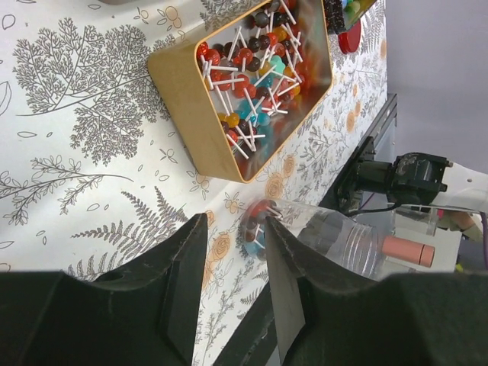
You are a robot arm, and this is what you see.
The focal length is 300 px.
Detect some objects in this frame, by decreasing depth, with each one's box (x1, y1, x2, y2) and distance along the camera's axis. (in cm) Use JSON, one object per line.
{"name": "clear plastic jar", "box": [395, 206, 440, 236], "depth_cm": 92.5}
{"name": "red lid", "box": [338, 19, 361, 54], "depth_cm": 45.1}
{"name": "clear plastic jar", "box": [240, 199, 384, 278], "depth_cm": 26.1}
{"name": "gold rectangular box", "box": [147, 0, 332, 183], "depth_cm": 19.9}

